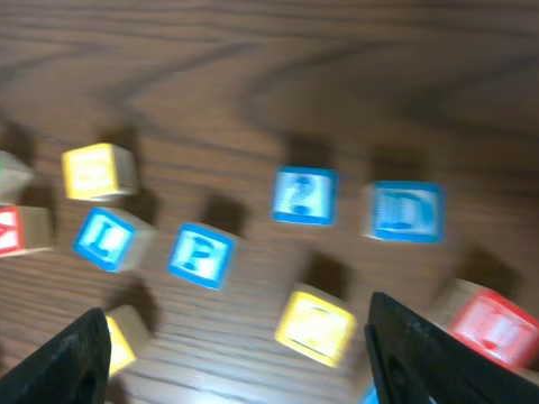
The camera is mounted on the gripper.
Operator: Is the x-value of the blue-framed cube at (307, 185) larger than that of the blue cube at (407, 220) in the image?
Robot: No.
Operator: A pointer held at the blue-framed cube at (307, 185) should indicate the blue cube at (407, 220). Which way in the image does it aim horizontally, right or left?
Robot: Right.
